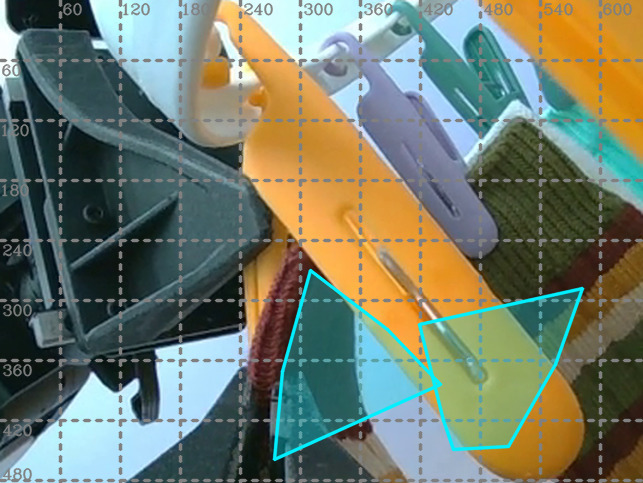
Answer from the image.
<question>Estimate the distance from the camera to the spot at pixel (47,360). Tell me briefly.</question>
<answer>Close to 31.9 cm.</answer>
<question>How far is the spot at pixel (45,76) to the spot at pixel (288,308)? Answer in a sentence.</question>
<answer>It comes to 11.1 cm.</answer>
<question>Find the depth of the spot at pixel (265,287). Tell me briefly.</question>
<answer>16.8 cm from the camera.</answer>
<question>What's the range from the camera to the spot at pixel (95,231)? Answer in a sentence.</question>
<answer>The depth is 21.0 cm.</answer>
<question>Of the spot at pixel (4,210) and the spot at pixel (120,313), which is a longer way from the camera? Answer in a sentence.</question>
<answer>The spot at pixel (4,210) is farther.</answer>
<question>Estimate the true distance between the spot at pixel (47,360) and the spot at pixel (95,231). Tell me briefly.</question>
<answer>Roughly 13.5 cm in a straight line.</answer>
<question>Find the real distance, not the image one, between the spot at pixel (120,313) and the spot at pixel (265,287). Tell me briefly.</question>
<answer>Roughly 5.0 cm.</answer>
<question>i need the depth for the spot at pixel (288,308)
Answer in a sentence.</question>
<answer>The depth is 15.1 cm.</answer>
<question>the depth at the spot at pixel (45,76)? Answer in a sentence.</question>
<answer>Its depth is about 20.9 cm.</answer>
